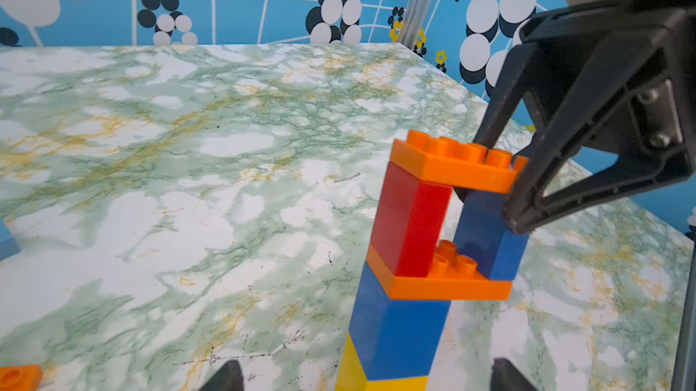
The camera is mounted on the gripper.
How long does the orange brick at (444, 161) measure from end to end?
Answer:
around 53 mm
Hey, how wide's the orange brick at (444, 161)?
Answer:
Roughly 18 mm.
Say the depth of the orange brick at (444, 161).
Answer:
The orange brick at (444, 161) sits about 128 mm away.
